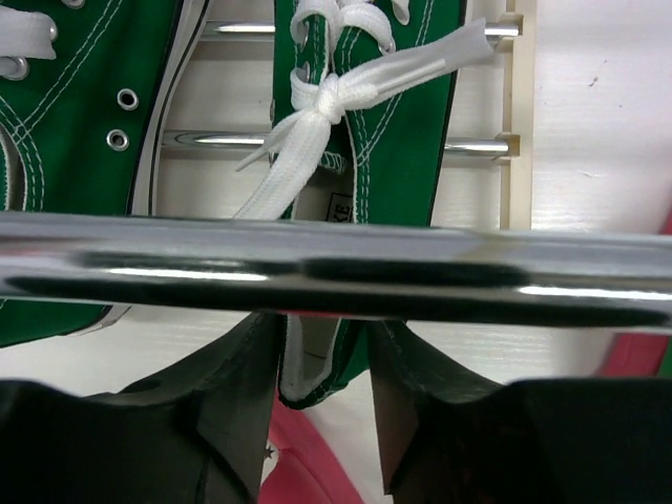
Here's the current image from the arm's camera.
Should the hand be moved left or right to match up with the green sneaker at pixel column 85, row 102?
Left.

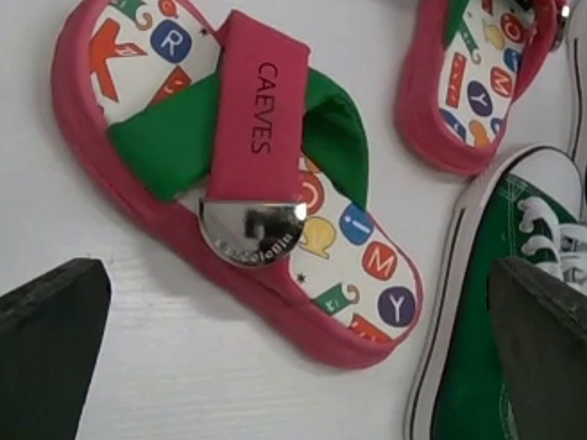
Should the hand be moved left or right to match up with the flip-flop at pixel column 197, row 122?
Left.

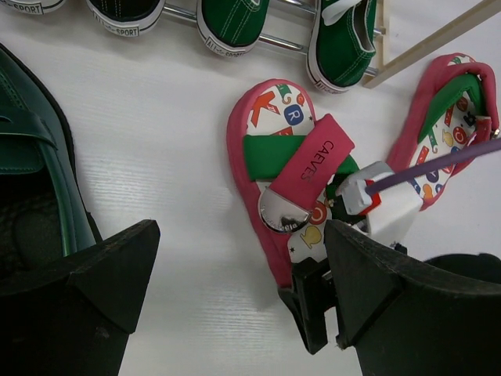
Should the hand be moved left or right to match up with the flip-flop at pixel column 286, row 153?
Right.

